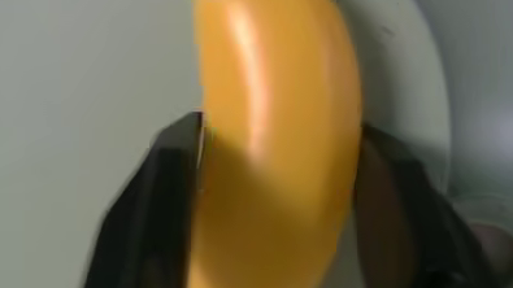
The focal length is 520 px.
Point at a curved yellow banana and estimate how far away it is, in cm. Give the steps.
Location: (279, 77)
Endpoints: (204, 115), (360, 107)
Apparent size = sqrt((360 - 204)^2 + (115 - 107)^2) = 156 px
True size ≈ 3.4 cm
Depth = focal length * true size / apparent size = 520 * 3.4 / 156 = 11.3 cm
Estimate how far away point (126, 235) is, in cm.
8.5
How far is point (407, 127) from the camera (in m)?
0.14
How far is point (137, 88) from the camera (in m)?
0.15
